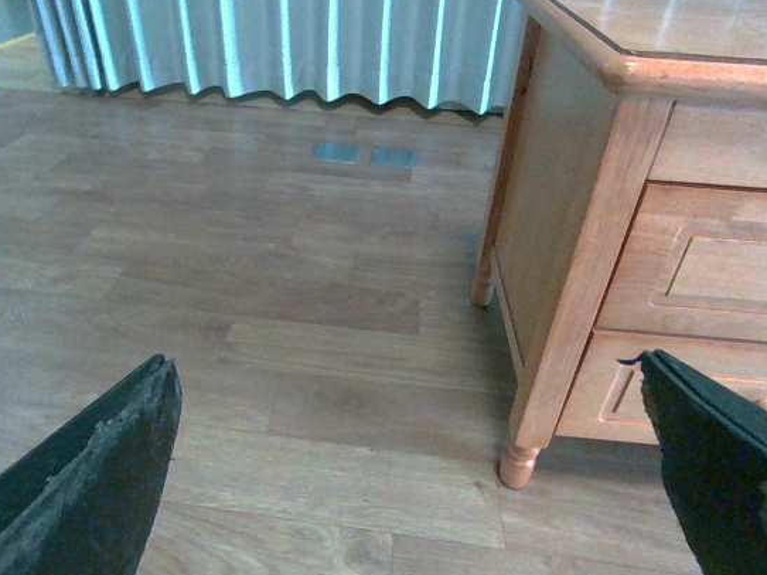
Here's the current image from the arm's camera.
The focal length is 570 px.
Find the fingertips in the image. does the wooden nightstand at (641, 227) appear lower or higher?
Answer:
higher
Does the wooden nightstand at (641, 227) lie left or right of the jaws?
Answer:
right
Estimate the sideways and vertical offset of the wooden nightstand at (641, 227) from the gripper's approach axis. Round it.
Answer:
0.23 m right and 0.13 m down
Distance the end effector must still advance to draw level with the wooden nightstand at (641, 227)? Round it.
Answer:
0.33 m
